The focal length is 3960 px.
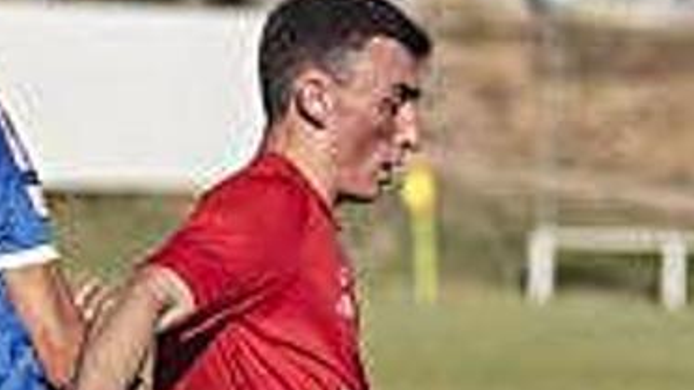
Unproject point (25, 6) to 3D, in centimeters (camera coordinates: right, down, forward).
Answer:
(-337, -197, 4153)

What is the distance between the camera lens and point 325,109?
6.80 metres

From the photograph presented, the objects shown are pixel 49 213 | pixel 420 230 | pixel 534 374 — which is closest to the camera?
pixel 49 213

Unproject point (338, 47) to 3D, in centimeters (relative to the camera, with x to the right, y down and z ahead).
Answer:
(-1, -25, 676)

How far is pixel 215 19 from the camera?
43015mm

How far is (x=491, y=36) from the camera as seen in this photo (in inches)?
2403

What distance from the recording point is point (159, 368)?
6754 millimetres

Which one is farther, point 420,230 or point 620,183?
point 620,183

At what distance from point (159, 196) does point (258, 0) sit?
18.7m

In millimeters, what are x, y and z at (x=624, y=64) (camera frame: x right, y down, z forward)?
(4232, -1994, 60463)

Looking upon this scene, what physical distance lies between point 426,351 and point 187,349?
23355 millimetres

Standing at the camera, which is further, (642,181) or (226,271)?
(642,181)

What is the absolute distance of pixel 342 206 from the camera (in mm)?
7007

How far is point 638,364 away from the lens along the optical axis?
2978 centimetres

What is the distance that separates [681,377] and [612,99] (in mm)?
30984

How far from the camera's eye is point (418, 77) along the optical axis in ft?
22.5

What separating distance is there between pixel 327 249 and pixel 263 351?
0.22 meters

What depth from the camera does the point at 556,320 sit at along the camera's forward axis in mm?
35611

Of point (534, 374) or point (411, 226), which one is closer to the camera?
point (534, 374)

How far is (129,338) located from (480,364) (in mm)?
22721

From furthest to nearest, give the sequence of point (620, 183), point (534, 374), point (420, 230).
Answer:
1. point (620, 183)
2. point (420, 230)
3. point (534, 374)

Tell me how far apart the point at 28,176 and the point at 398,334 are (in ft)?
86.0

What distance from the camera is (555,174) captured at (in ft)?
178
